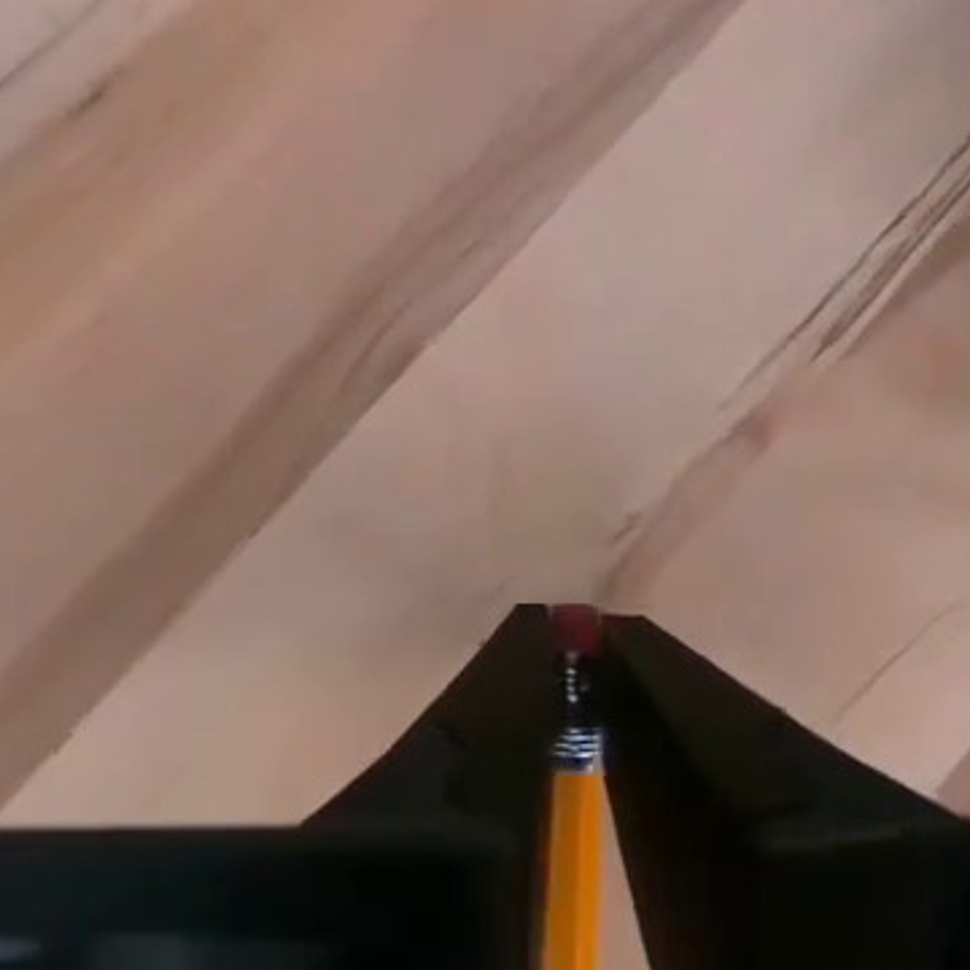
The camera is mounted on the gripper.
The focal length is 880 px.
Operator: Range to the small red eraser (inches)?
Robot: 4.0
